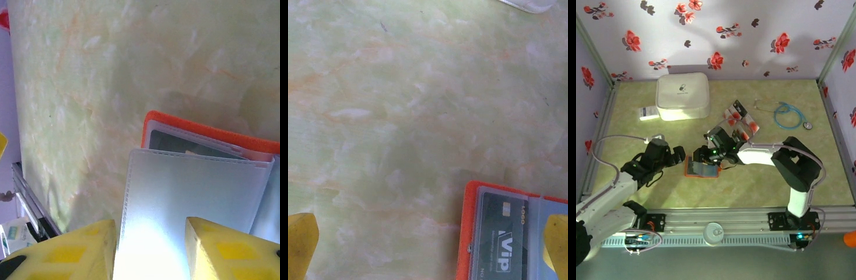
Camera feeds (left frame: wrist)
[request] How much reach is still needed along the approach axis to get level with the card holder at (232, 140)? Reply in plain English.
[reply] Still 2.8 cm.
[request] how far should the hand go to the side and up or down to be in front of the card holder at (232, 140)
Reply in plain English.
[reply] Approximately 3.9 cm to the right and 2.7 cm up.
